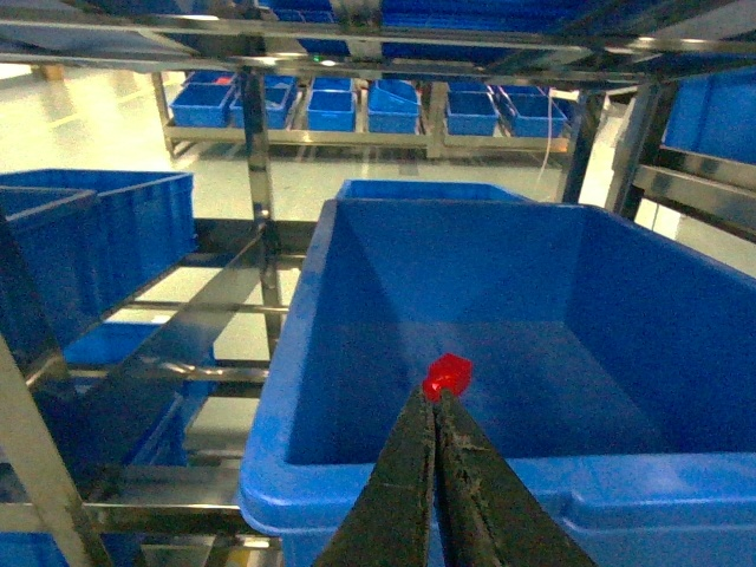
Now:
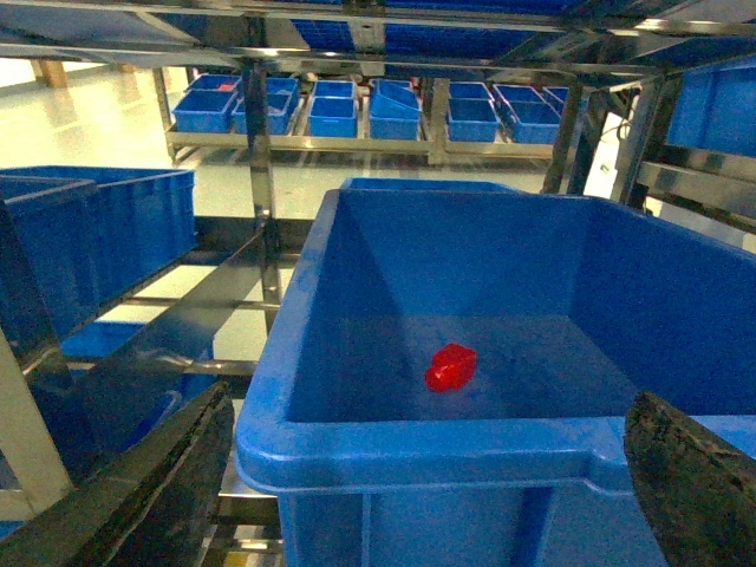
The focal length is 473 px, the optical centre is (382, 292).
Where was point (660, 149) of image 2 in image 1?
[656, 152]
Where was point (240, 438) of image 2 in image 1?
[243, 481]
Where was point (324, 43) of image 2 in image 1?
[321, 50]
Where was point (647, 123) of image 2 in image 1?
[644, 126]
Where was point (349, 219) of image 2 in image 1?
[347, 229]
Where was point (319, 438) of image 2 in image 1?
[317, 482]
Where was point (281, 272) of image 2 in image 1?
[280, 273]
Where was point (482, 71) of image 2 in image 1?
[479, 78]
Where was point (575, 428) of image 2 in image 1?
[556, 468]
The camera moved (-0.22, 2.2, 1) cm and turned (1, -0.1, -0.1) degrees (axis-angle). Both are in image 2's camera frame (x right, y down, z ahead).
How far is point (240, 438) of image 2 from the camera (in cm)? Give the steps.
Same point in image 1: (243, 481)
Lens distortion: small
With the camera's turn undone = (243, 481) rotated by (-1, 0.1, 0.1) degrees = (243, 490)
Parallax in y = 490 − 438 = 52 px
Pixels from centre = 490 − 292 = 198 px
Depth = (focal length × move down − pixels from centre × move ahead) ÷ parallax = (473 × 2.2 − 198 × 1) ÷ 52 = (1040.6 − 198) ÷ 52 = 842.6 ÷ 52 = 16.2 cm
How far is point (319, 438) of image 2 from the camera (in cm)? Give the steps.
Same point in image 1: (317, 482)
Lens distortion: small
With the camera's turn undone = (317, 482) rotated by (-1, 0.1, 0.1) degrees = (317, 491)
Parallax in y = 491 − 438 = 53 px
Pixels from centre = 491 − 292 = 199 px
Depth = (focal length × move down − pixels from centre × move ahead) ÷ parallax = (473 × 2.2 − 199 × 1) ÷ 53 = (1040.6 − 199) ÷ 53 = 841.6 ÷ 53 = 15.9 cm
